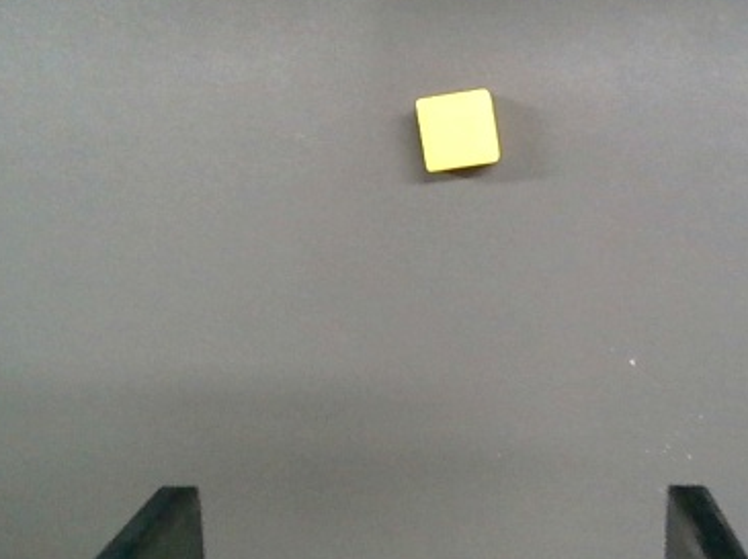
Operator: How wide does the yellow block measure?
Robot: 5.2 cm
